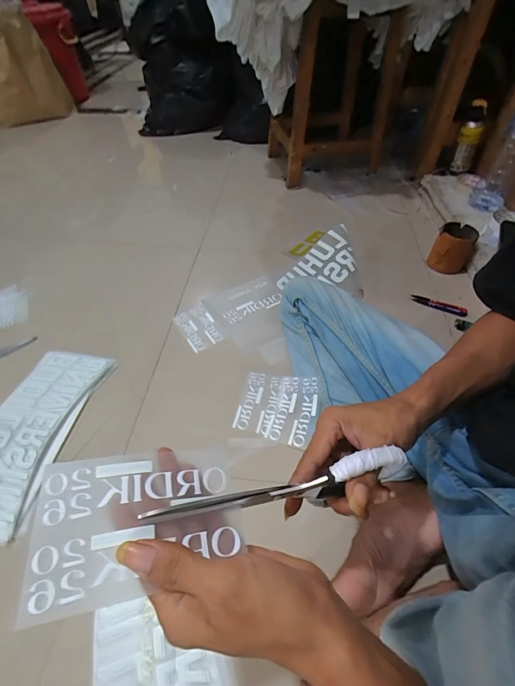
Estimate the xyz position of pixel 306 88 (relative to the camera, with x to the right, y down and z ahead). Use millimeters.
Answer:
(157, -817, 1050)

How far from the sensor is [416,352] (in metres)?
0.475

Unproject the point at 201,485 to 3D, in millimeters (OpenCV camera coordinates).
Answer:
(-40, 102, 235)

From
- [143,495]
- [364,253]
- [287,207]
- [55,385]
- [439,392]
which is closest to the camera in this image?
[143,495]

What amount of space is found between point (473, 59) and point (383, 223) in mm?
508

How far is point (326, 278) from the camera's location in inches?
31.35

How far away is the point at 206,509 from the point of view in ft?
0.726

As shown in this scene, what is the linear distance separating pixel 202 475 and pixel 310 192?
1.182 metres

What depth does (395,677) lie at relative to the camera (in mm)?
174

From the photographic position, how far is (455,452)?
0.358m

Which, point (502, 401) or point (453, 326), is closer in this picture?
point (502, 401)

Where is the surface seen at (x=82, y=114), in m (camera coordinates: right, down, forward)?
(-1.034, -1.346, 1.928)

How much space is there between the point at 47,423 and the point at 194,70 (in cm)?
166.0

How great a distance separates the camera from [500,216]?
0.860 m

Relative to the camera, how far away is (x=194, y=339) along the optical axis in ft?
2.268

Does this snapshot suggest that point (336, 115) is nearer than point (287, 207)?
No

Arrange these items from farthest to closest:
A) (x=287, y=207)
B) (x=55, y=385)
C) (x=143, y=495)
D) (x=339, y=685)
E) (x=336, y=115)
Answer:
(x=336, y=115) > (x=287, y=207) > (x=55, y=385) > (x=143, y=495) > (x=339, y=685)

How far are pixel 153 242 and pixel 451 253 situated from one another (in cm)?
77.6

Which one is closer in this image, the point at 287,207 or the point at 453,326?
the point at 453,326

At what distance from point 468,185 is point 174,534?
4.005 ft

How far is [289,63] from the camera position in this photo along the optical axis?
106.1cm

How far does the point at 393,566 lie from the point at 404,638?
0.166 m

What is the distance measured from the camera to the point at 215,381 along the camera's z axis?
24.76 inches
